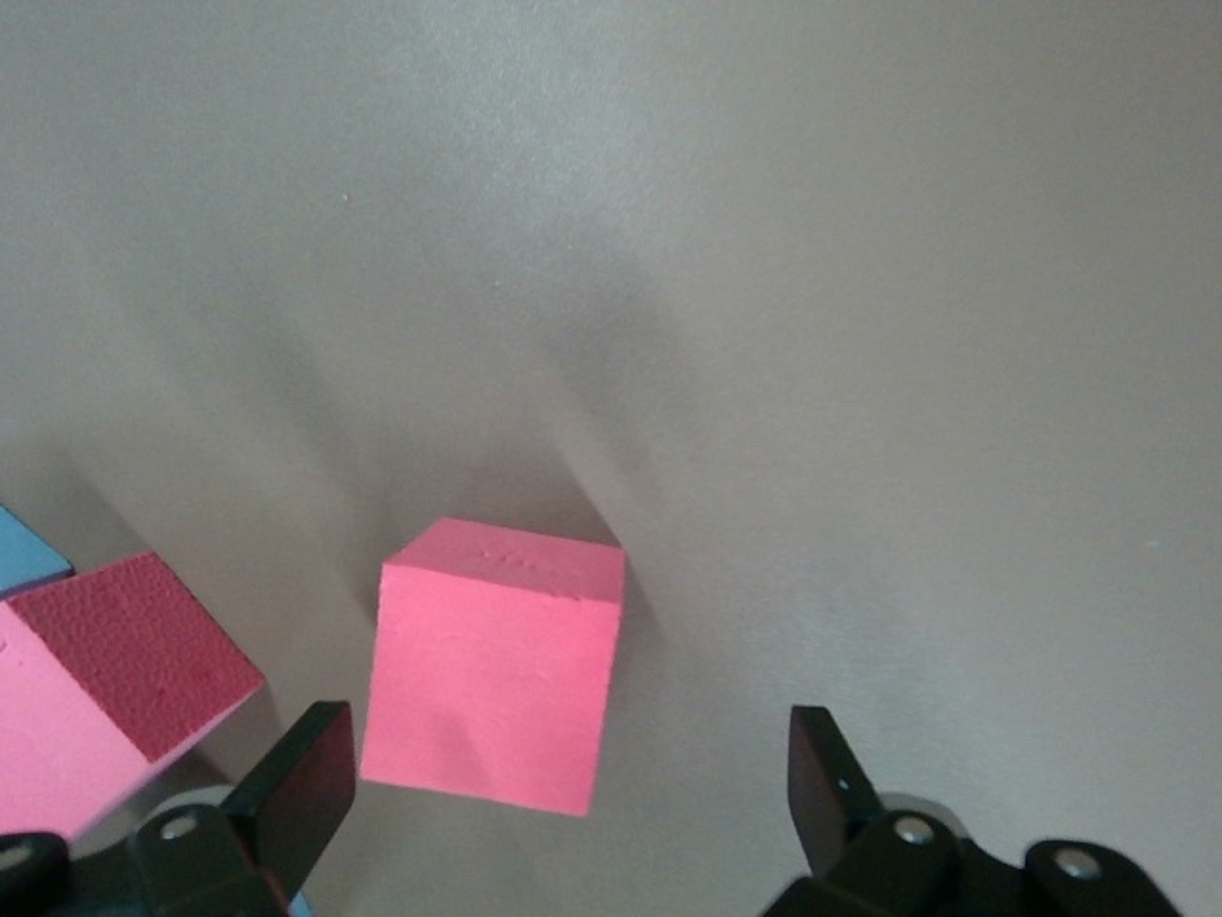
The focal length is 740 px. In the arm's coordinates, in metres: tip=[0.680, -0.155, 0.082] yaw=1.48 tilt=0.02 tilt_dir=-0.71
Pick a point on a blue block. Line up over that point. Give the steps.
Blue block: pixel (31, 564)
Spot straight below the gripper: (578, 699)
Offset right in the picture ≈ -0.186 m
Offset up in the picture ≈ 0.024 m
Picture right, in the arm's axes = (cos(yaw), sin(yaw)) = (cos(1.48), sin(1.48)) = (0.091, 0.996)
Picture up, in the arm's axes = (-sin(yaw), cos(yaw)) = (-0.996, 0.091)
Move = offset right × picture right + offset up × picture up = -0.186 × (0.091, 0.996) + 0.024 × (-0.996, 0.091) = (-0.041, -0.183) m
Goal = tip + move = (0.680, -0.155) + (-0.041, -0.183) = (0.639, -0.338) m
Distance to move = √((-0.041)² + (-0.183)²) = 0.188 m
Already lined up (within 0.02 m)? 0.188 ≥ 0.02, so no
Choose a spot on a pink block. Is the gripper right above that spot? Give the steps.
Pink block: pixel (499, 619)
Spot straight below the gripper: (578, 699)
Offset right in the picture ≈ -0.020 m
Offset up in the picture ≈ 0.021 m
Picture right, in the arm's axes = (cos(yaw), sin(yaw)) = (cos(1.48), sin(1.48)) = (0.091, 0.996)
Picture up, in the arm's axes = (-sin(yaw), cos(yaw)) = (-0.996, 0.091)
Move = offset right × picture right + offset up × picture up = -0.020 × (0.091, 0.996) + 0.021 × (-0.996, 0.091) = (-0.023, -0.018) m
Goal = tip + move = (0.680, -0.155) + (-0.023, -0.018) = (0.657, -0.173) m
Distance to move = √((-0.023)² + (-0.018)²) = 0.029 m
Lined up (within 0.02 m)? 0.029 ≥ 0.02, so no
